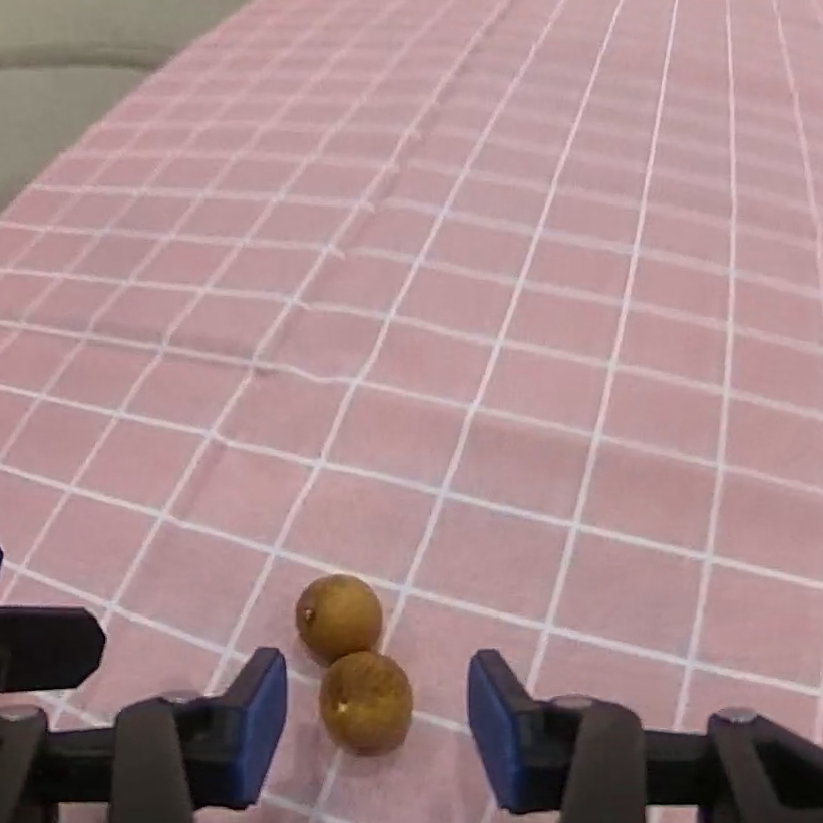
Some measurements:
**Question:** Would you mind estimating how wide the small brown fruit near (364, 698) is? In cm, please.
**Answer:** Roughly 2.5cm.

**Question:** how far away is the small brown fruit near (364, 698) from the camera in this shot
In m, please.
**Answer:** Roughly 0.196m.

